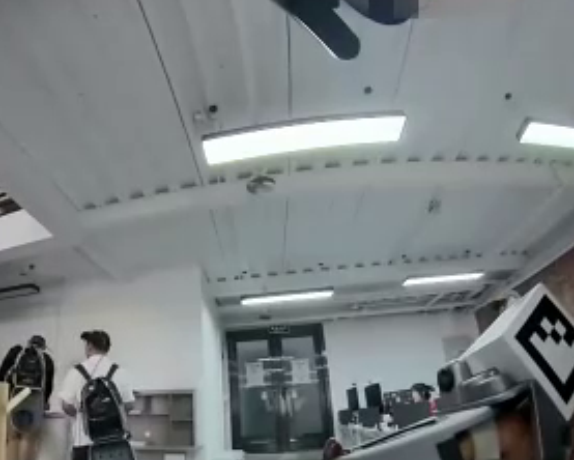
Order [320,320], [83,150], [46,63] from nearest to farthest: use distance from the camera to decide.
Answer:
[46,63] → [83,150] → [320,320]

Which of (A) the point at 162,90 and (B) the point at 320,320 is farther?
(B) the point at 320,320

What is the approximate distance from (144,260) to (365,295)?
3638 mm

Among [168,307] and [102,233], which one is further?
[168,307]

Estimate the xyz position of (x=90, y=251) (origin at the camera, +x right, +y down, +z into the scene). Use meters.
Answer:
(-2.099, 0.145, 2.966)

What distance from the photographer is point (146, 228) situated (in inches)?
125.94

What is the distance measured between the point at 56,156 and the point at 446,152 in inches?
132.61

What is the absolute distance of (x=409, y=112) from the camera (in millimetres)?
2607

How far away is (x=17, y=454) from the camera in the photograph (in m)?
1.750

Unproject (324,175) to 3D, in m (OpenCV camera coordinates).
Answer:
(0.327, -0.477, 2.912)

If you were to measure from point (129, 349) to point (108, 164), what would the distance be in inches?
87.11

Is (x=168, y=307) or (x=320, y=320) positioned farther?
(x=320, y=320)

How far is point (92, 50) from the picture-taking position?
1.617 meters

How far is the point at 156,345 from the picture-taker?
3290 mm

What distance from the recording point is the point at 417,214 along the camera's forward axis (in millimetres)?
3877

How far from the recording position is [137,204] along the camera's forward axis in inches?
107.13

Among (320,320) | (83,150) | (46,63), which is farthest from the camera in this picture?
(320,320)

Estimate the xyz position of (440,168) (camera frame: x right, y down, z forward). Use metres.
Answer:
(1.445, -0.606, 3.114)

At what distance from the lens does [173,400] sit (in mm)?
2937

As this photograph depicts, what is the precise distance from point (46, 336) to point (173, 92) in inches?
135.98

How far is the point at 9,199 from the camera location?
10.518ft

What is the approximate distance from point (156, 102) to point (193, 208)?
0.997 m

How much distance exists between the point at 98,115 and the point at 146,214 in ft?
3.284
